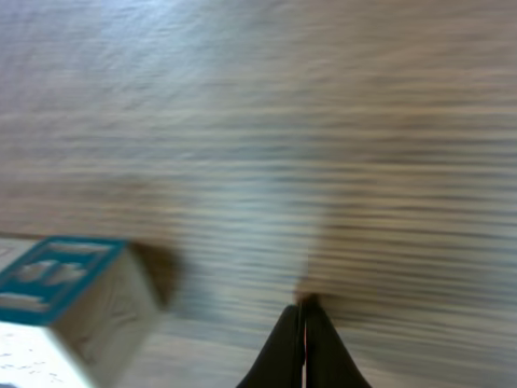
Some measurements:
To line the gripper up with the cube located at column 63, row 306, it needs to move 5 centimeters to the left.
